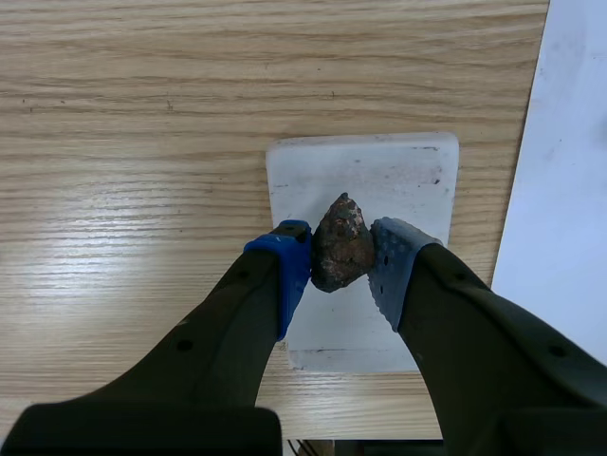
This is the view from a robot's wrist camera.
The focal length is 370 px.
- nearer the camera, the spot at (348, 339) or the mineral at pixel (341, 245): the mineral at pixel (341, 245)
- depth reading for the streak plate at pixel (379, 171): 4.5 inches
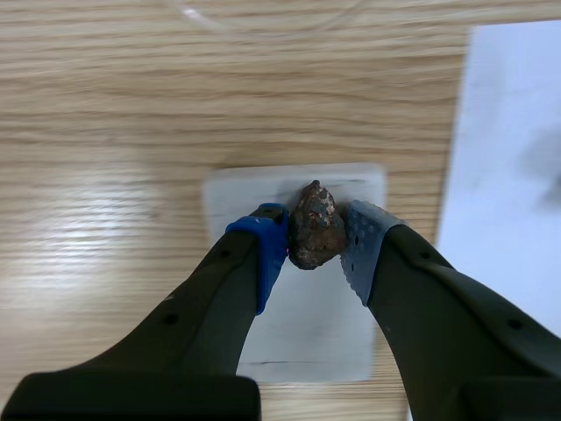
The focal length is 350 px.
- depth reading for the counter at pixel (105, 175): 4.9 inches
